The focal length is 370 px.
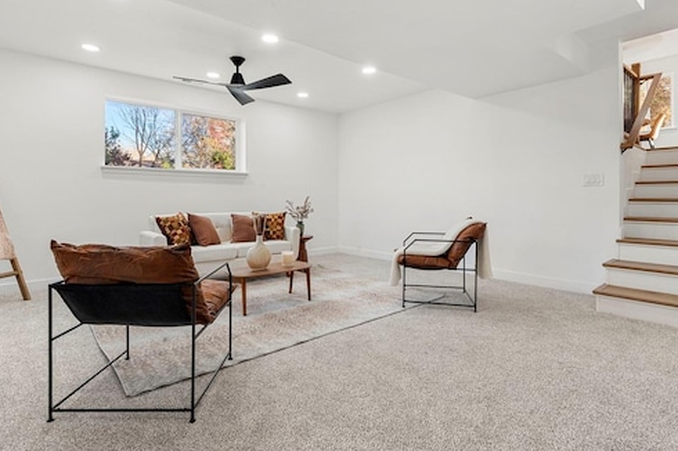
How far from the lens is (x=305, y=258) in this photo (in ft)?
16.0

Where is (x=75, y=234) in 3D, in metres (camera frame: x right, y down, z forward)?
(-3.09, 0.09, 4.32)

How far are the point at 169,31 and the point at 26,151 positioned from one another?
86.5 inches

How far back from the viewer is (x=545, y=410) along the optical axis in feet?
5.94

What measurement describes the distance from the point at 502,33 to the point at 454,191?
2.53m

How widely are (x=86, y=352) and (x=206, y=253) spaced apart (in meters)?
1.92

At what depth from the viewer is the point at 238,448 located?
60.1 inches

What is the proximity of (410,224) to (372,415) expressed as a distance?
420 cm

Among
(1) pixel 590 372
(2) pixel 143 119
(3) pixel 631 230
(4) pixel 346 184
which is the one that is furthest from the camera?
(4) pixel 346 184

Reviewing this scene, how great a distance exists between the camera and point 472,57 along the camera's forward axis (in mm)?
3355

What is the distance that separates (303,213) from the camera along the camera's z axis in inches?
183

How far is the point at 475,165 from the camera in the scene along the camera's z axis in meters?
4.88

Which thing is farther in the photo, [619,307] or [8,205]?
[8,205]

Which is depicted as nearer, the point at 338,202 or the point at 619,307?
the point at 619,307

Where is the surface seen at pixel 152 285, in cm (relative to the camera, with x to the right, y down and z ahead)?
(-83, 26, 167)

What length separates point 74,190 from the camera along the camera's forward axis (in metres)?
4.29

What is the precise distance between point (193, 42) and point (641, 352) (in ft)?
14.6

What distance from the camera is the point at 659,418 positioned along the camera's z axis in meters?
1.76

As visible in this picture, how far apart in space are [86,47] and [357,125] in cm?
403

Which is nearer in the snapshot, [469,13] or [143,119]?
[469,13]

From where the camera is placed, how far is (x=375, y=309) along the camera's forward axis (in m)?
3.39

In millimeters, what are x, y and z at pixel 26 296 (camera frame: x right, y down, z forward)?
(-3052, 684, 3637)

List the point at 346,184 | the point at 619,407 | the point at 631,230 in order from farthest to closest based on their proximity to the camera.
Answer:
the point at 346,184 → the point at 631,230 → the point at 619,407
